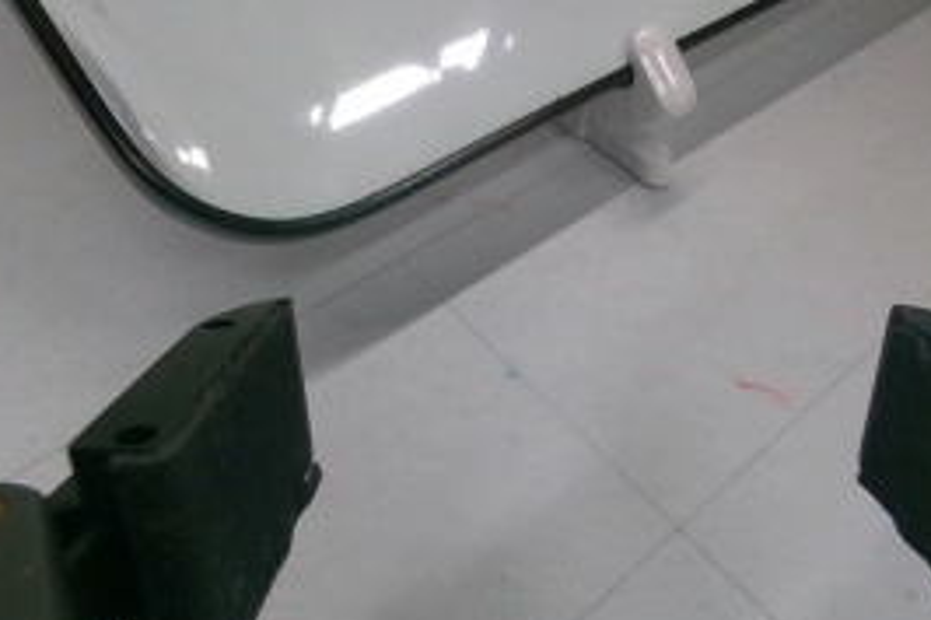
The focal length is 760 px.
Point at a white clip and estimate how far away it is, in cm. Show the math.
Position in the image: (617, 120)
Endpoints: (612, 156), (681, 59)
Size in the image = sqrt((681 - 612)^2 + (156 - 59)^2) = 119 px
True size: about 3.1 cm
Depth = focal length * true size / size in the image = 760 * 3.1 / 119 = 19.8 cm
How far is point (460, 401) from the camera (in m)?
0.165
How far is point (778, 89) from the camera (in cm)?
23.8
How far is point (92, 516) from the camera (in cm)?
7.3
